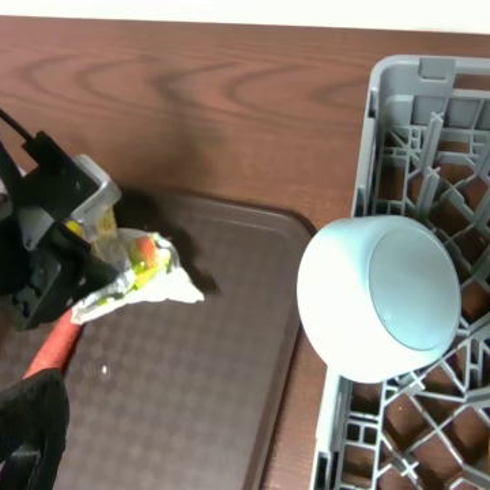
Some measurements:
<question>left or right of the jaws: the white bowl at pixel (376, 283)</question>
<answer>I'm going with right.</answer>
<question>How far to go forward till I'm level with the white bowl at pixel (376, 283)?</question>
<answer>16.1 cm from the fingertips.</answer>
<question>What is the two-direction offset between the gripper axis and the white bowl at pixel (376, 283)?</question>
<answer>It's 4.8 cm right and 6.2 cm down in the gripper's frame.</answer>
